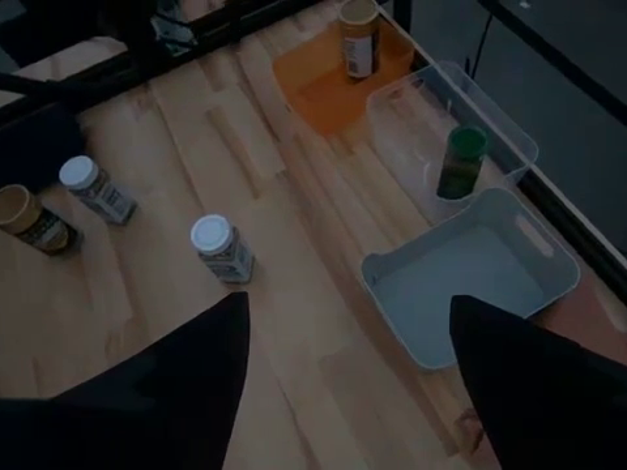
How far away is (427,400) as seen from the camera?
0.46 meters

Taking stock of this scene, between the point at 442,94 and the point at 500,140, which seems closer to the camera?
the point at 500,140

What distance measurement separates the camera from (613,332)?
443 mm

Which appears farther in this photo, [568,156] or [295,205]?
[568,156]

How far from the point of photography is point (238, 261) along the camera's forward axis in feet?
1.66

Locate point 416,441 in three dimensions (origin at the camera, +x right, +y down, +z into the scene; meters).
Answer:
(0.108, 0.218, 0.444)

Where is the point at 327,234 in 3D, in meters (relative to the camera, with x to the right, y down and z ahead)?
(0.018, -0.001, 0.571)

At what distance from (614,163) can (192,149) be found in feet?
4.84

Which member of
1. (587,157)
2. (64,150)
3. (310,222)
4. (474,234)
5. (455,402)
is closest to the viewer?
(455,402)

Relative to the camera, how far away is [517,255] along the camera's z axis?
506mm

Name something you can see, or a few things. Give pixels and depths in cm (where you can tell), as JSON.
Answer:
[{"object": "clear bin", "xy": [451, 124]}, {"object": "orange bin", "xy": [333, 80], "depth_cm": 69.0}]

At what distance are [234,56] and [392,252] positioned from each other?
1.598 ft

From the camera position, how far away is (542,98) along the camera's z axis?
162.4 centimetres

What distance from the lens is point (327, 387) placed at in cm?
48.2

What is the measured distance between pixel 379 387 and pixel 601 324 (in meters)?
0.25

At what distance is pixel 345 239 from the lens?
56.4 centimetres

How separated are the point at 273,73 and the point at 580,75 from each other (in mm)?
1486

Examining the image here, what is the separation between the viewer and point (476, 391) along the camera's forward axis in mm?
93
